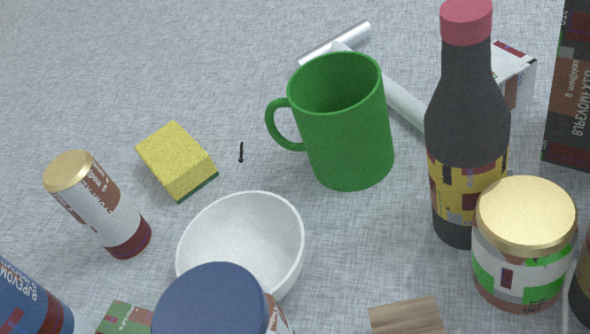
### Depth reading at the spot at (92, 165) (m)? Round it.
0.47 m

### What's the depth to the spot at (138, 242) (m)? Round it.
0.53 m

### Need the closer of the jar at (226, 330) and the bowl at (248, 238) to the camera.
the jar

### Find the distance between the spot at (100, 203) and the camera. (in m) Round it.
0.48 m

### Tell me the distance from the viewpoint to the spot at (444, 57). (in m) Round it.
0.33 m

